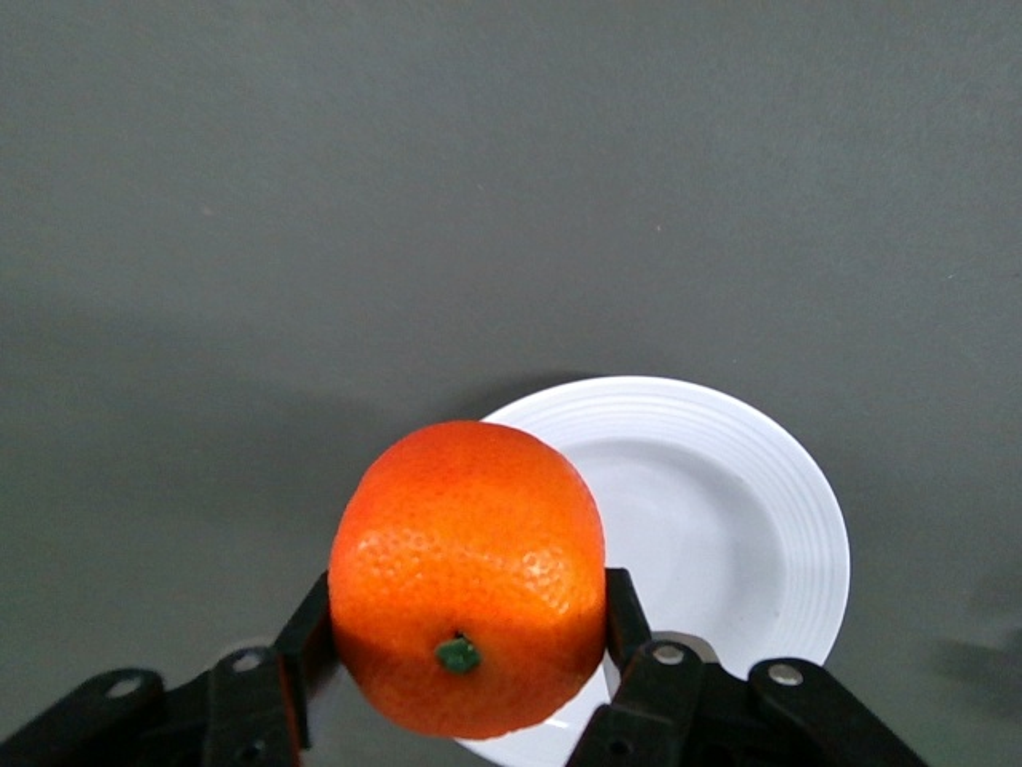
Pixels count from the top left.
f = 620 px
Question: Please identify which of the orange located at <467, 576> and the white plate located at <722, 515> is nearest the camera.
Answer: The orange.

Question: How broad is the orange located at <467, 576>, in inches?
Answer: 2.3 inches.

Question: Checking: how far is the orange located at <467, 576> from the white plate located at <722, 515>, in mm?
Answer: 210 millimetres.

